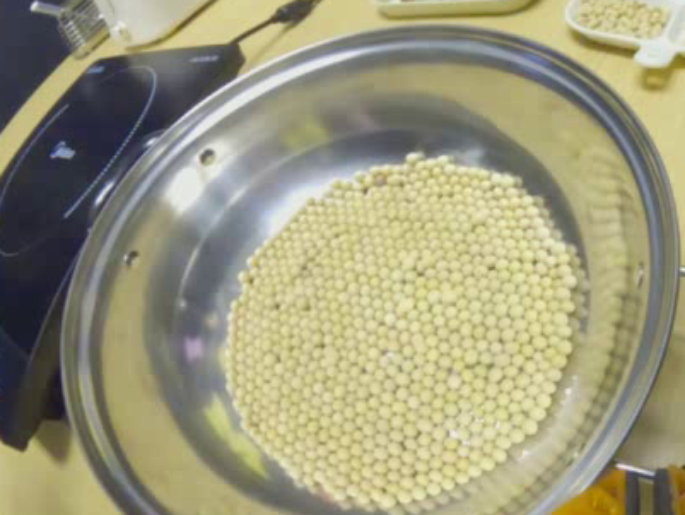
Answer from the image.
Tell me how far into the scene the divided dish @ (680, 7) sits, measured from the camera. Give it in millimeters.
302

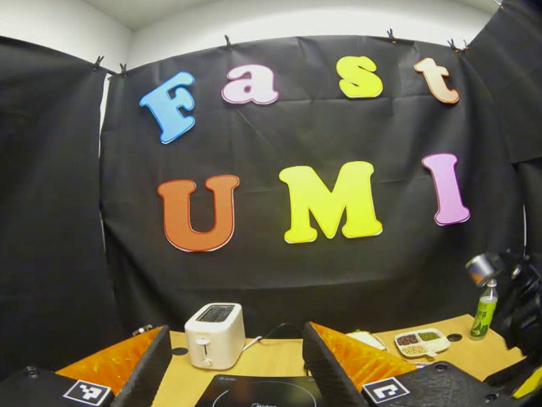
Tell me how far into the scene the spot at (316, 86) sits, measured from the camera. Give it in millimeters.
938

